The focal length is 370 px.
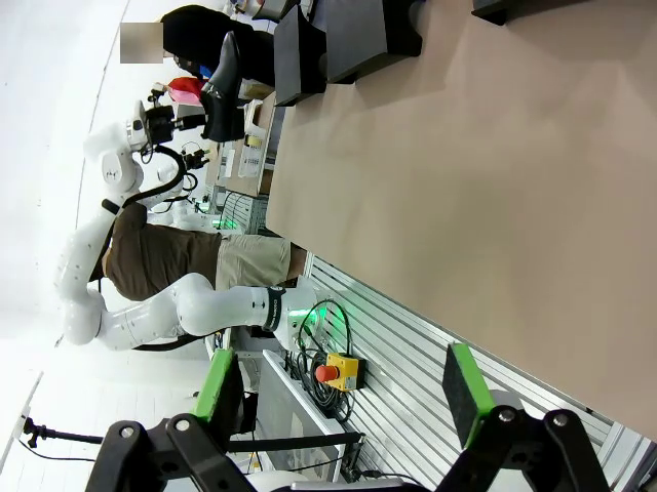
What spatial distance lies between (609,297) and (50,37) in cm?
600.8

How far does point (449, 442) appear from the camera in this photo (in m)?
0.56

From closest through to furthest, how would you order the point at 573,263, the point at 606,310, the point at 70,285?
the point at 606,310, the point at 573,263, the point at 70,285

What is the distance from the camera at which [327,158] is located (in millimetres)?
794

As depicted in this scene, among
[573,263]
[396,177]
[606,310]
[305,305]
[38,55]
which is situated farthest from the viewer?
[38,55]

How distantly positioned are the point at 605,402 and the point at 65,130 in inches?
217.06

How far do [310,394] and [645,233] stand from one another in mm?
941

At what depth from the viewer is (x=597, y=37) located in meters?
0.25

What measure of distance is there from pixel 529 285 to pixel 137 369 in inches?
148.37

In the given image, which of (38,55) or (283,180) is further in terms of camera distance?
(38,55)

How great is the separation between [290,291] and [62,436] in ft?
2.37

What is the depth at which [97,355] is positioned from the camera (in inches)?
129.32

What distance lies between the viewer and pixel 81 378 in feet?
9.20

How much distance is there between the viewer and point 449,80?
0.46 meters

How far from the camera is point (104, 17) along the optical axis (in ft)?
12.41

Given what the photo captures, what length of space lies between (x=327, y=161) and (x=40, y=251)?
484.5cm

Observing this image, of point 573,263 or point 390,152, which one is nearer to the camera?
point 573,263

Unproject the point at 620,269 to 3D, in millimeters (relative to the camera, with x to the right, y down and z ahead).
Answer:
(241, 13, 240)

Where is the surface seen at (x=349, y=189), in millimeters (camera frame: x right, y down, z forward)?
(38, -123, 695)

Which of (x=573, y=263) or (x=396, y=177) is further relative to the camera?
(x=396, y=177)

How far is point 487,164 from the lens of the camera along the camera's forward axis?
1.288ft

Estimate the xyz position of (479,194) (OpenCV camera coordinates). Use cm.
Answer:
(17.4, -6.9, 40.1)

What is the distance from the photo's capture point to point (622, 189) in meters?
0.24
